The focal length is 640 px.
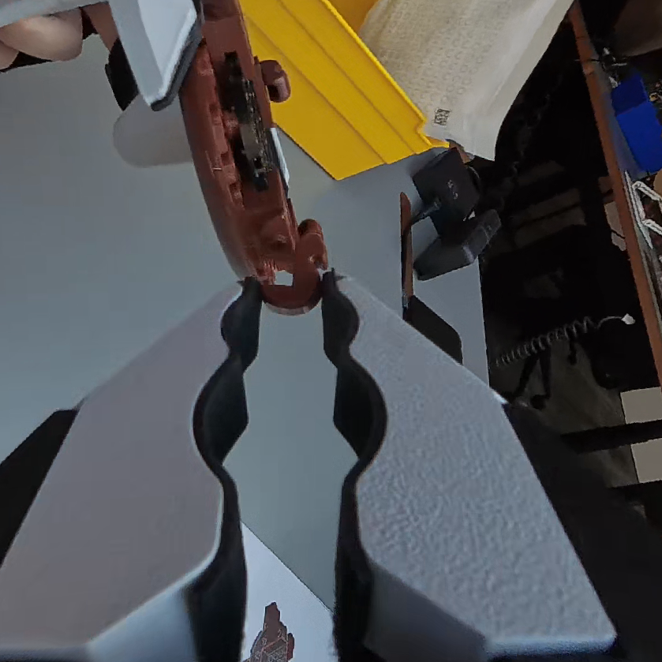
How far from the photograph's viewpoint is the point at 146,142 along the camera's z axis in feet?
0.77

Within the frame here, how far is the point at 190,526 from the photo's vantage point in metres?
0.07

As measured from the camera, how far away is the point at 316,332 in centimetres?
46.8

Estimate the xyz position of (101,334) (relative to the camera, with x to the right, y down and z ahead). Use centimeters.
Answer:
(-11.8, 0.2, 31.6)

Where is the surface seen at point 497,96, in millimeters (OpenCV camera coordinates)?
(114, -163, 452)

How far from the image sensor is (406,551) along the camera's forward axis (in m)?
0.07

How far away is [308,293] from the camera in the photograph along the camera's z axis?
14.5 centimetres

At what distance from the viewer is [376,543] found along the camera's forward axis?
74 millimetres

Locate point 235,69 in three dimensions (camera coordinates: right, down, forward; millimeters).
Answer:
(-24, -63, 154)

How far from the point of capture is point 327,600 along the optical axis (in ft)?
1.31

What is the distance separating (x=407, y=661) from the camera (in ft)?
0.23

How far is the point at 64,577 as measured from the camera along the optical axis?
69 mm
